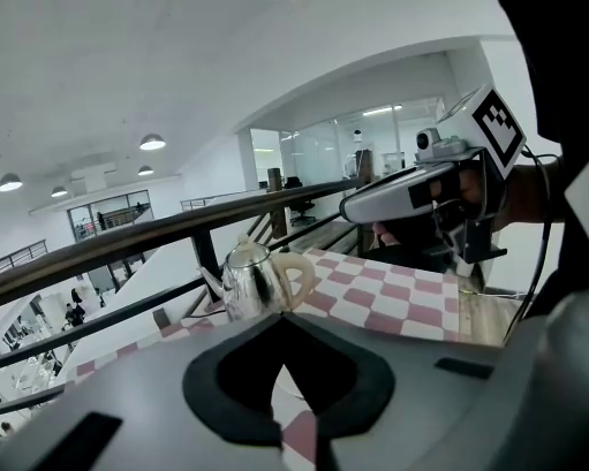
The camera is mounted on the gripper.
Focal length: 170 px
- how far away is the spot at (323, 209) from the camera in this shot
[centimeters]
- 398.4 cm
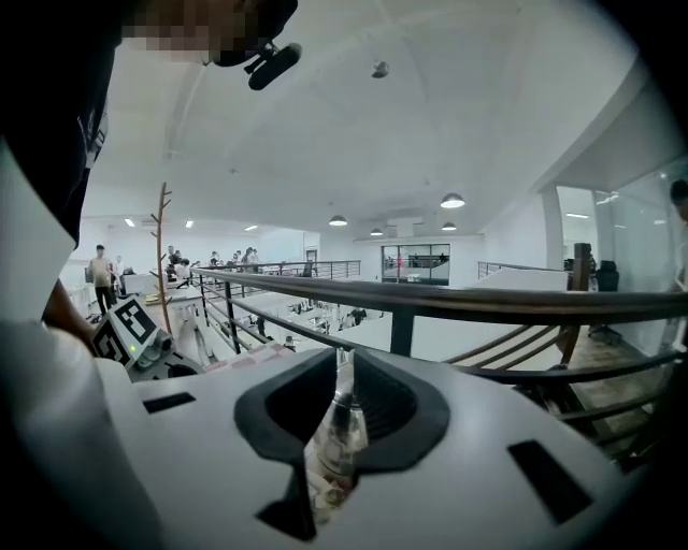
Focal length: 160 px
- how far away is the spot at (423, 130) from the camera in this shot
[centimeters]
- 213.0 cm
